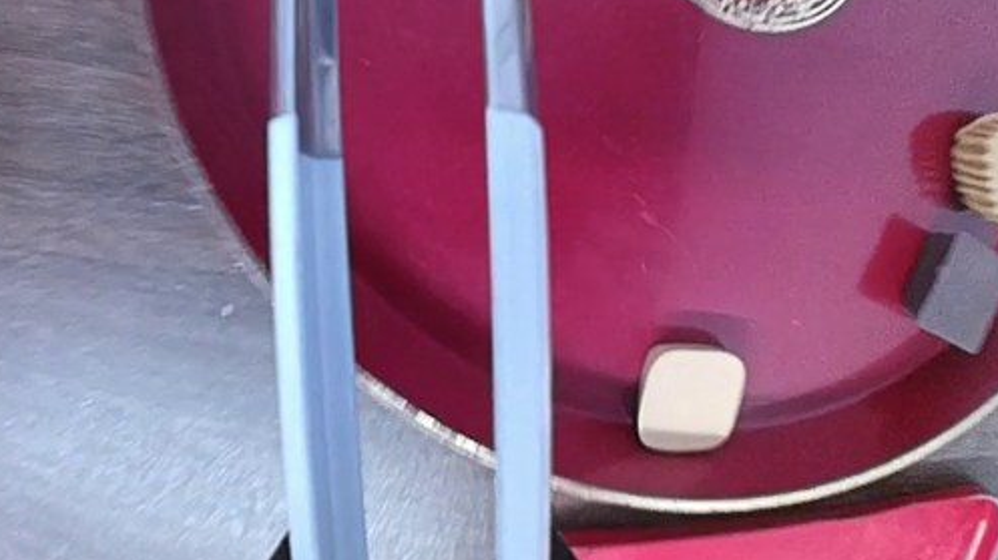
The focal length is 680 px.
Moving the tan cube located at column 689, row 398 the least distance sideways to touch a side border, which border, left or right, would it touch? Right.
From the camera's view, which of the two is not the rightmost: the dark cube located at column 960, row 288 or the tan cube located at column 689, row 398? The tan cube.
